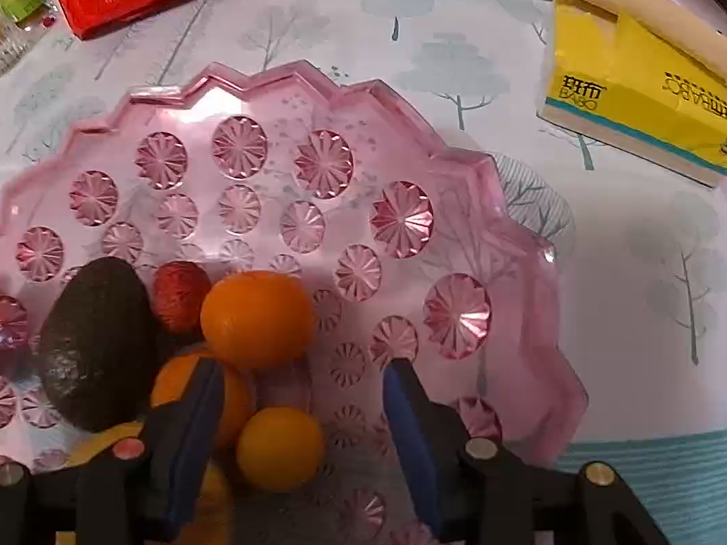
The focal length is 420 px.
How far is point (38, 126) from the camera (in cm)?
32.7
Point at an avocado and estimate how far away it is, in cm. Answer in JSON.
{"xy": [97, 342], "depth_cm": 15.1}
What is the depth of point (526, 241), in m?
0.115
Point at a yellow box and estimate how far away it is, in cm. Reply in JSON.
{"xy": [623, 88], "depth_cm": 15.8}
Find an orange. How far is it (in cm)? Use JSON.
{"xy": [257, 317], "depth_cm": 15.3}
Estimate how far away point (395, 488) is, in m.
0.129
